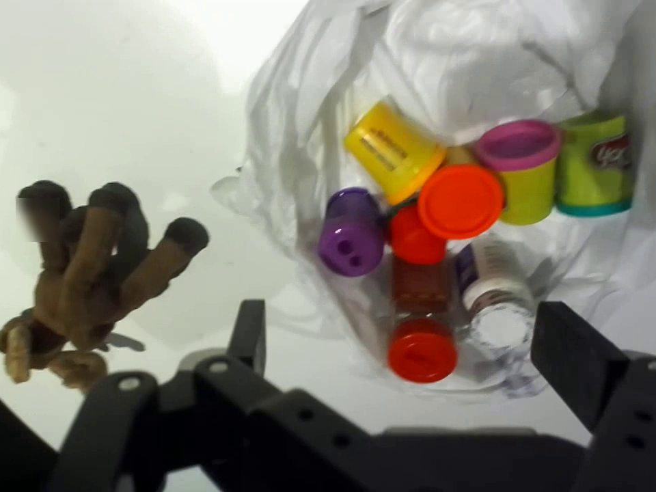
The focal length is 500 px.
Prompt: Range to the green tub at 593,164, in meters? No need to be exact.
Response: 0.31 m

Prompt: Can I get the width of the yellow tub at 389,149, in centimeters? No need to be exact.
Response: 6 cm

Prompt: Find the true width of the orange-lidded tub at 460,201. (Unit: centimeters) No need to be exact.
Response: 5 cm

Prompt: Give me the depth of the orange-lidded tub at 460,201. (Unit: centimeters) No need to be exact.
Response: 32 cm

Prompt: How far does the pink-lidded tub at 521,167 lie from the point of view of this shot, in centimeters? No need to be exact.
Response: 31 cm

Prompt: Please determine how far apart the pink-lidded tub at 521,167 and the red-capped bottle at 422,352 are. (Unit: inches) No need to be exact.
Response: 5 in

